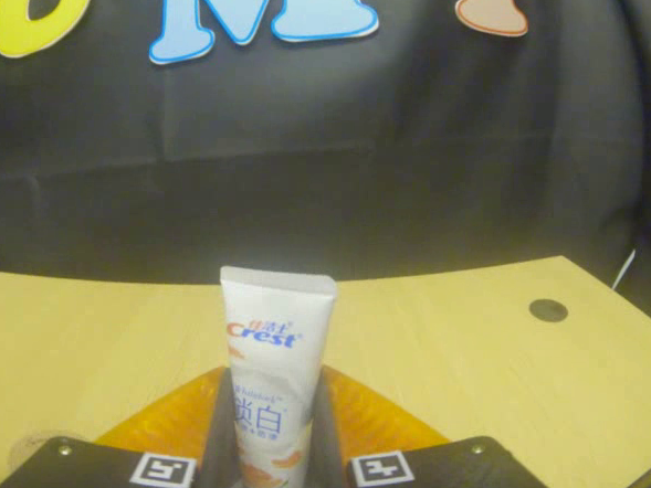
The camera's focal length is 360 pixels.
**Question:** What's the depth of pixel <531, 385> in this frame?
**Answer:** 27.3 cm or so.

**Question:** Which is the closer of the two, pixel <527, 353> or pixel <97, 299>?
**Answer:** That's pixel <527, 353>.

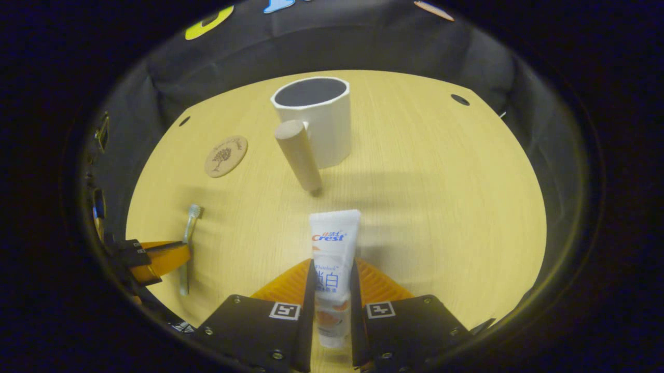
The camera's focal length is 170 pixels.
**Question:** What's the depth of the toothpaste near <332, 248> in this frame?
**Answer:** 12.2 cm or so.

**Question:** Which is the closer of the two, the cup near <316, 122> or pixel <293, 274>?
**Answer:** That's pixel <293, 274>.

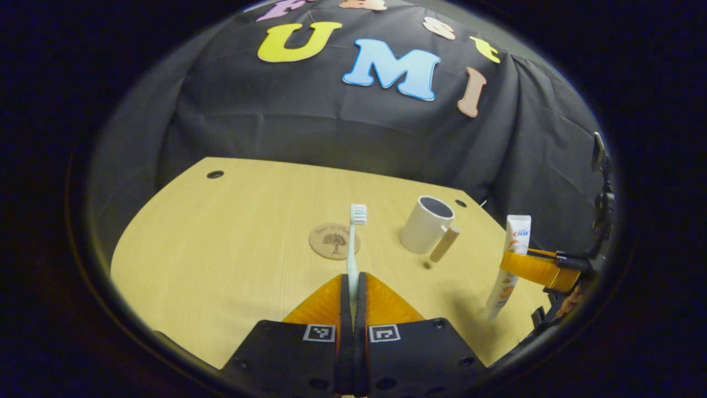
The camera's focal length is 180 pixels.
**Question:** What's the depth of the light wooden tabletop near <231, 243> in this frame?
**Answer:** 25.7 cm or so.

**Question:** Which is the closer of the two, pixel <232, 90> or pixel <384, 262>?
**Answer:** That's pixel <384, 262>.

